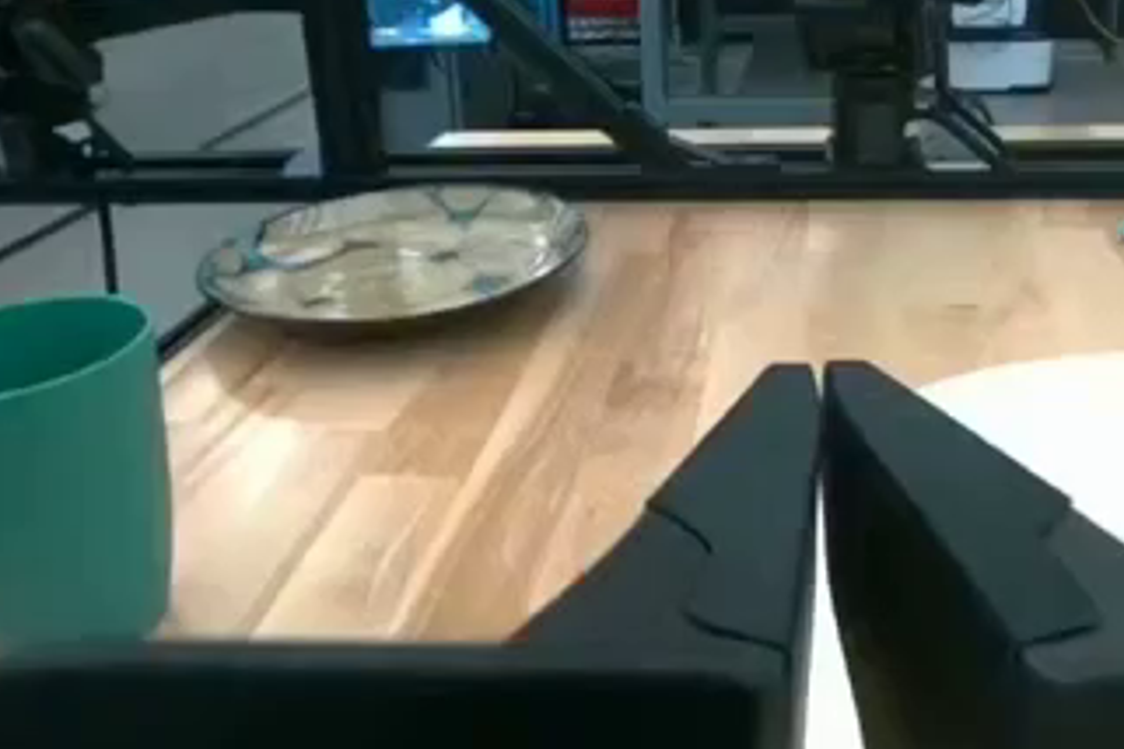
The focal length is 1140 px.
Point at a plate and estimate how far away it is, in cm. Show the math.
Location: (390, 257)
Edges: (201, 283), (586, 228)
Span in pixels = √((586 - 201)² + (283 - 228)²) = 389 px
Physical span ≈ 21.6 cm
Distance from the camera = focal length × physical span / span in pixels = 1140 × 21.6 / 389 = 63.3 cm
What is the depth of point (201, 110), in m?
4.365
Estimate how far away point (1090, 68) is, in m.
4.641
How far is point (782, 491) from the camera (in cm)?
7.5
